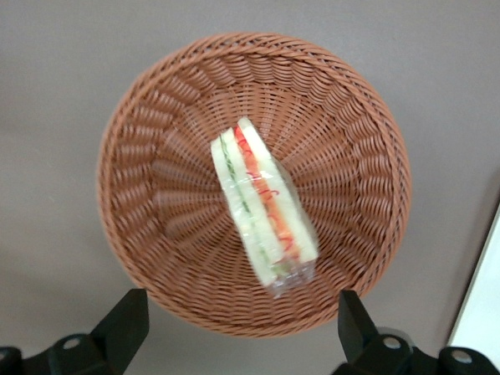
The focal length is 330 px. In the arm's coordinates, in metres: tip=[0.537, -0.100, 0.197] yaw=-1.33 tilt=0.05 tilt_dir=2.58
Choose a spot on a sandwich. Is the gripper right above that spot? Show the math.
Sandwich: pixel (261, 202)
Going straight down, the gripper lands at: (257, 236)
Error right in the picture ≈ 0.002 m
Error up in the picture ≈ 0.022 m
Picture right, in the arm's axes = (cos(yaw), sin(yaw)) = (cos(-1.33), sin(-1.33)) = (0.238, -0.971)
Picture up, in the arm's axes = (-sin(yaw), cos(yaw)) = (0.971, 0.238)
Move = error right × picture right + error up × picture up = 0.002 × (0.238, -0.971) + 0.022 × (0.971, 0.238) = (0.022, 0.003) m
Target = tip + move = (0.537, -0.100) + (0.022, 0.003) = (0.559, -0.097) m
Length of the move = √(0.022² + 0.003²) = 0.022 m
Lined up (within 0.02 m)? 0.022 ≥ 0.02, so no
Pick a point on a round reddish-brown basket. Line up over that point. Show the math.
Round reddish-brown basket: pixel (151, 128)
Going straight down, the gripper lands at: (257, 236)
Error right in the picture ≈ -0.108 m
Error up in the picture ≈ 0.082 m
Picture right, in the arm's axes = (cos(yaw), sin(yaw)) = (cos(-1.33), sin(-1.33)) = (0.238, -0.971)
Picture up, in the arm's axes = (-sin(yaw), cos(yaw)) = (0.971, 0.238)
Move = error right × picture right + error up × picture up = -0.108 × (0.238, -0.971) + 0.082 × (0.971, 0.238) = (0.054, 0.124) m
Target = tip + move = (0.537, -0.100) + (0.054, 0.124) = (0.591, 0.024) m
Length of the move = √(0.054² + 0.124²) = 0.135 m
Lined up before moving (within 0.02 m)? 0.135 ≥ 0.02, so no
